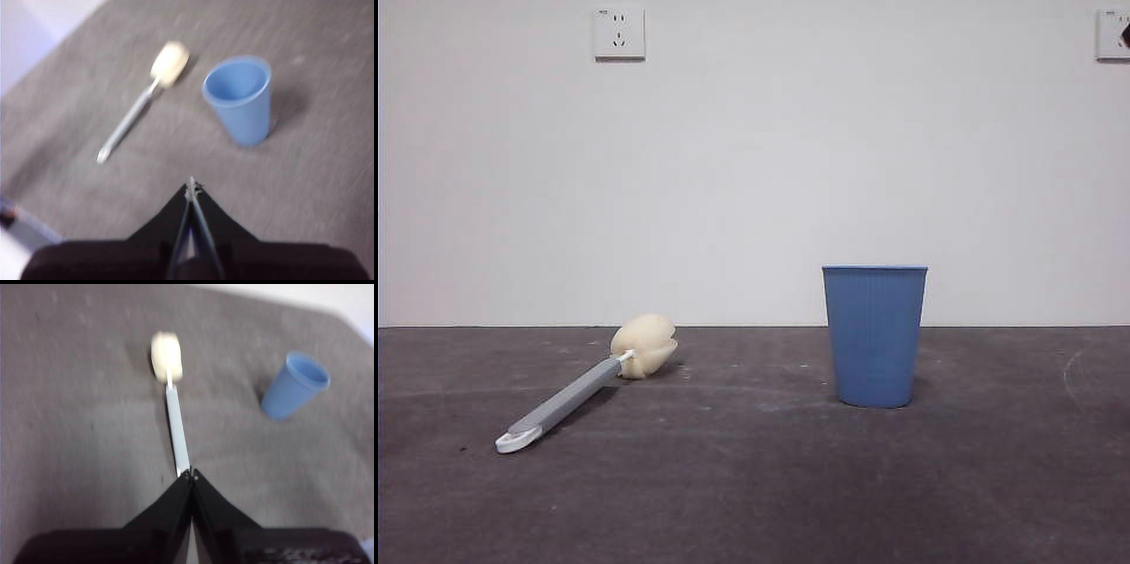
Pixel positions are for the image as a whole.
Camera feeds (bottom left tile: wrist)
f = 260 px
Determine the left-right offset of the brush at [176, 424] from the fingertips. Answer: To line the gripper up with the brush at [176, 424], it needs to move 0.023 metres to the left.
Determine the left-right offset of the cup at [293, 386] from the fingertips. Answer: To line the gripper up with the cup at [293, 386], it needs to move 0.170 metres to the right.
How far should the end effector advance along its axis to be level with the brush at [176, 424]? Answer: The axial distance from the jaws to the brush at [176, 424] is 0.255 metres.
